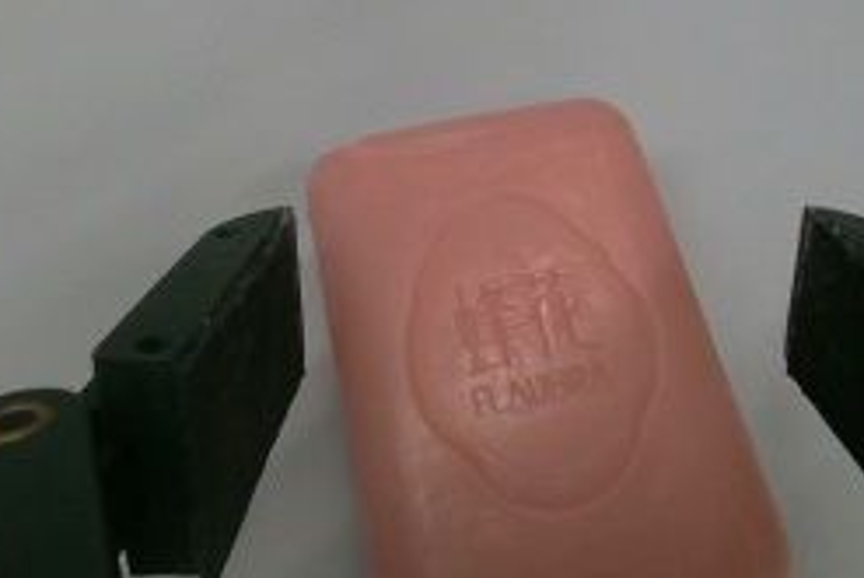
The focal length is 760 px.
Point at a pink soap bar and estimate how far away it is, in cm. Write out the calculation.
Pixel: (536, 373)
Edges: (348, 415), (716, 352)
Size in the image = √((716 − 348)² + (415 − 352)²) = 373 px
True size ≈ 5.0 cm
Distance from the camera = focal length × true size / size in the image = 760 × 5.0 / 373 = 10.2 cm
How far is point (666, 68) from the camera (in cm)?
15.5
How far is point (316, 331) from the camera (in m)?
0.131
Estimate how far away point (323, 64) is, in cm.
15.4
